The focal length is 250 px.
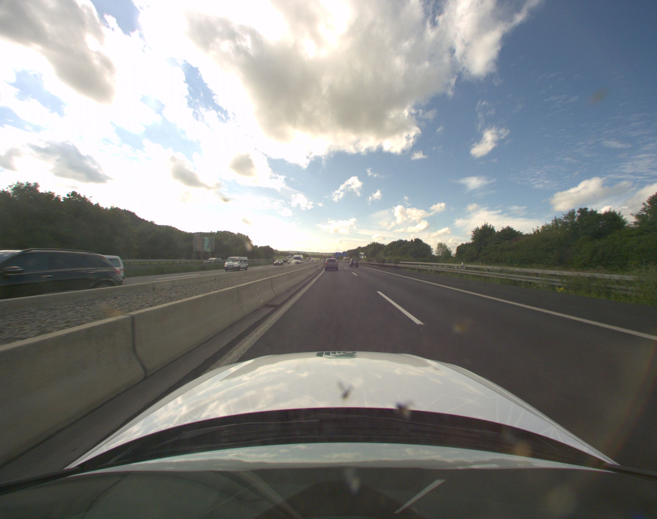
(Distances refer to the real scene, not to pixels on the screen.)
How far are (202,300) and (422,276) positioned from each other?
18.4 metres

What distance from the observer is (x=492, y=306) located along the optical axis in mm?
7659

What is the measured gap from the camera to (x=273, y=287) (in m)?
10.5

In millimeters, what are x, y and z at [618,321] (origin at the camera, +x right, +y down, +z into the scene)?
(6566, 1433, 5653)

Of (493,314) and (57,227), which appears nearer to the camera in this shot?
(493,314)

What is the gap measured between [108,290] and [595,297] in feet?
48.8

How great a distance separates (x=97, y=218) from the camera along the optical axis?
44384mm

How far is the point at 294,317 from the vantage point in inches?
259

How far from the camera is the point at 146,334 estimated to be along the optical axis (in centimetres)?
351

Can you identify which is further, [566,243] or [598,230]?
[566,243]

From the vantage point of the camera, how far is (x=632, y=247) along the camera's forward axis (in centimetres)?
3140

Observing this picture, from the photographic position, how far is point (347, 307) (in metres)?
7.98

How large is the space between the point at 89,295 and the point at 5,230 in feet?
184

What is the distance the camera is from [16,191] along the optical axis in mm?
36645

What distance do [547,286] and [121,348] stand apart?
1640cm

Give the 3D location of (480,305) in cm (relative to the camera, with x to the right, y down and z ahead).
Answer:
(462, 148, 772)

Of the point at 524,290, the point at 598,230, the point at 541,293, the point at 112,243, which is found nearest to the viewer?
the point at 541,293

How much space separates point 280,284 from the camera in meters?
11.8

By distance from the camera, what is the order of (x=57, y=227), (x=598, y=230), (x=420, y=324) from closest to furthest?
(x=420, y=324)
(x=598, y=230)
(x=57, y=227)

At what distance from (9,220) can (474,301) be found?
6169 cm

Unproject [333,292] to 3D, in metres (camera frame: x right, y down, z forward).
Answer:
(0.03, 1.57, 11.38)

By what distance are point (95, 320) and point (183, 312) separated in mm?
1122

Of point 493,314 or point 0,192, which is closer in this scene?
point 493,314
